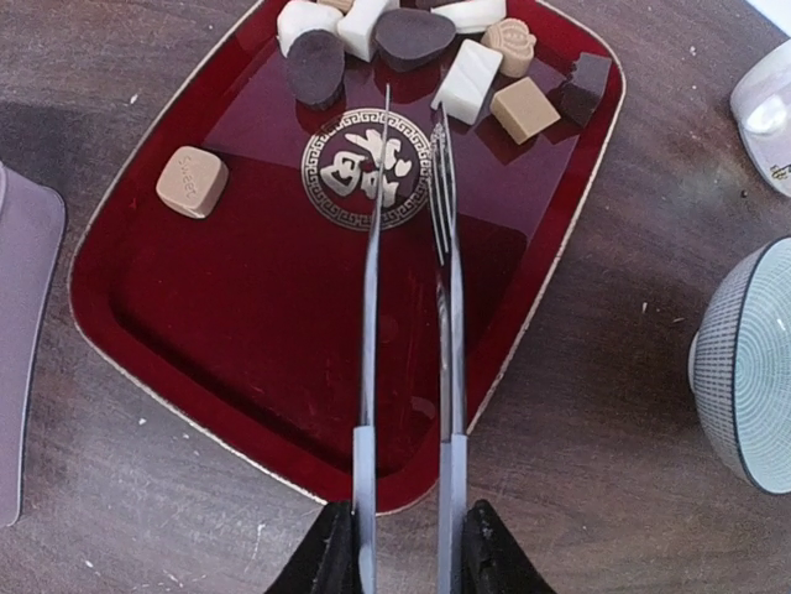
<question>Horizontal alignment with the red tray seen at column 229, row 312 requires moving which way, left or right?</question>
<answer>Left</answer>
<question>Horizontal alignment with the bowl seen at column 759, row 355 requires moving which way, left or right?</question>
<answer>Right</answer>
<question>How far vertically does the chocolate seen at column 410, row 36 sit from the gripper's forward line, in the gripper's own frame?</question>
<answer>Up 124 millimetres</answer>
